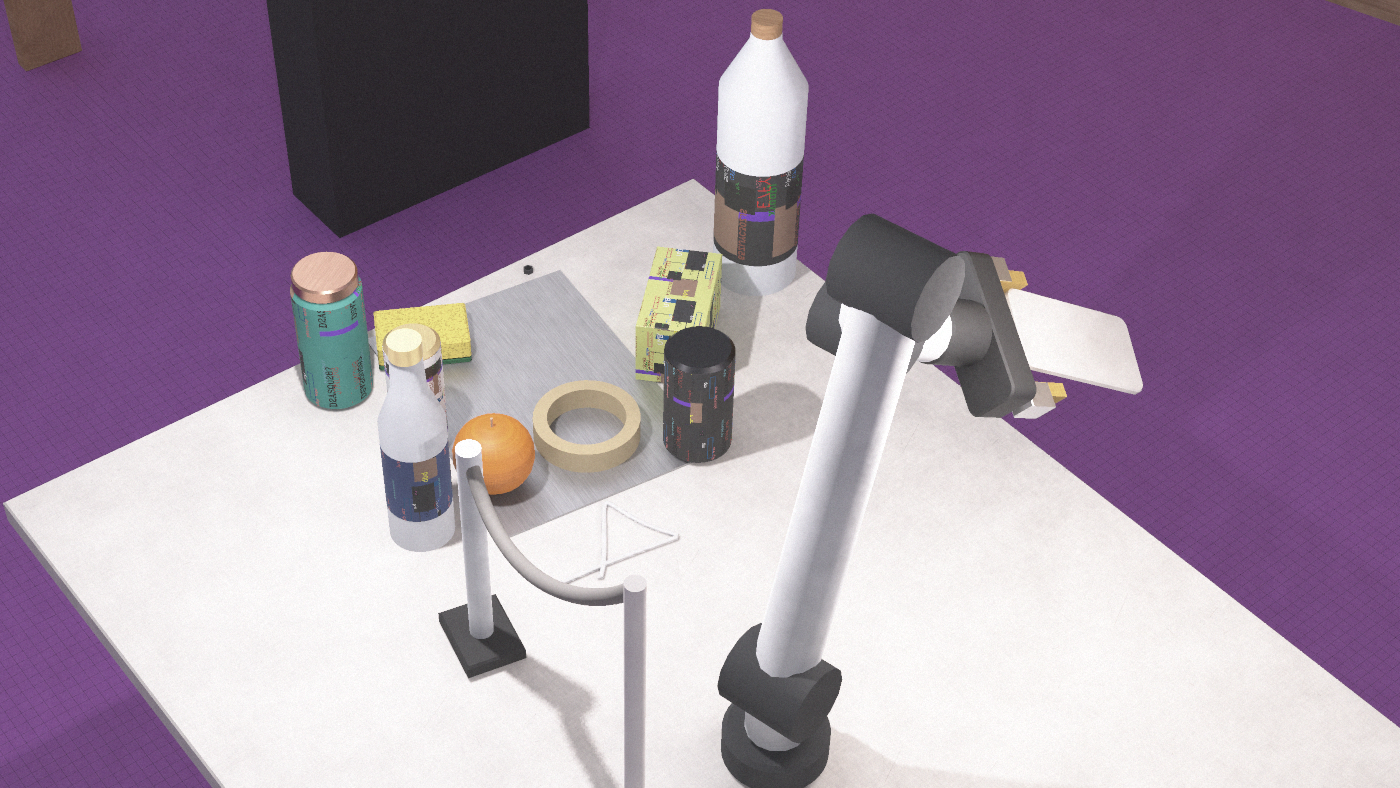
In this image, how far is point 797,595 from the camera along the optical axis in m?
1.61

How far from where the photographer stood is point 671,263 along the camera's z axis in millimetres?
2095

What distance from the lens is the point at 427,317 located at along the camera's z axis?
209.0 centimetres

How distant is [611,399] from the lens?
6.644ft

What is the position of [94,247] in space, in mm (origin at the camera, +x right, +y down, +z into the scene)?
(-1026, -248, 3547)

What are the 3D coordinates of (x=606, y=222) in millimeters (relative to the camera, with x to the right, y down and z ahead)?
(-101, -185, 2259)

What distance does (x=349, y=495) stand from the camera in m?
1.95

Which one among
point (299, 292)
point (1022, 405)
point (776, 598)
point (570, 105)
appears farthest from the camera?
point (570, 105)

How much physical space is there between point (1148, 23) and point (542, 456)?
2499mm

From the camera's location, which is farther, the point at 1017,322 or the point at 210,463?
the point at 210,463

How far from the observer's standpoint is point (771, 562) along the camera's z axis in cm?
190.3

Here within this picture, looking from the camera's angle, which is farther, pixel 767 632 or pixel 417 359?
pixel 417 359

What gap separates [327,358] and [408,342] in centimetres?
24.4

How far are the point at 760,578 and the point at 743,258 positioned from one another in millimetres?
398

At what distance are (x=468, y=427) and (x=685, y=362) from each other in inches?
8.22

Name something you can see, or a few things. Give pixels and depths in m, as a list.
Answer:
- jar [331,330]: 1.960 m

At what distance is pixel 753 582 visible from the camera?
188.5 cm

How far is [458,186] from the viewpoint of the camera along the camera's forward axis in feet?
12.12
